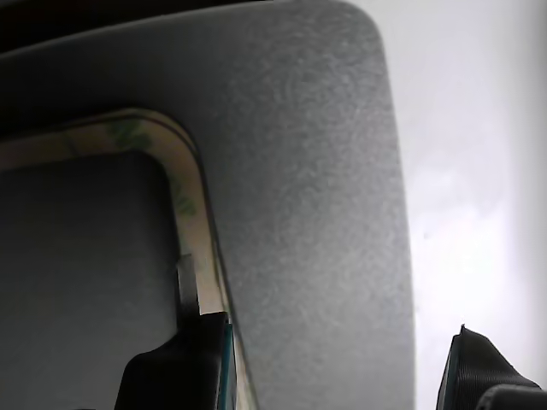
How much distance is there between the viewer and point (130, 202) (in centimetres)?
21.7

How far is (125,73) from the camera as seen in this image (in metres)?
0.207

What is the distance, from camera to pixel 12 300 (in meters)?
0.226

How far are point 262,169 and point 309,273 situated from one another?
0.144 feet

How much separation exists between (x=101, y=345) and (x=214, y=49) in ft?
0.420

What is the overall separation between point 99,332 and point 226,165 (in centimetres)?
8.8

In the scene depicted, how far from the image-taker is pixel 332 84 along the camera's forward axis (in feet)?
0.689

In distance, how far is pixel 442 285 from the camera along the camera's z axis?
228 millimetres

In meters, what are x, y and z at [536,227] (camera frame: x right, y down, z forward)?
(0.105, 0.004, 0.224)

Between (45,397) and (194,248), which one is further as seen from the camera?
(45,397)

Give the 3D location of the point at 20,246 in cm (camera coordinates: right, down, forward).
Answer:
(-10.9, 1.1, 22.0)

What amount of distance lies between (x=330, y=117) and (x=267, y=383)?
0.111 meters

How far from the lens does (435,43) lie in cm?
20.7

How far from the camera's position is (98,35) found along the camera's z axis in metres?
0.202

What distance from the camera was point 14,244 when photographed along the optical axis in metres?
0.220

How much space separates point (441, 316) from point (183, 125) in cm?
12.7

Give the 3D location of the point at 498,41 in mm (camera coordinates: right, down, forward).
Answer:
(84, -70, 206)

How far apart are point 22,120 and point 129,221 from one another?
61 millimetres

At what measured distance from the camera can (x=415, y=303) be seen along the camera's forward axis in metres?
0.230
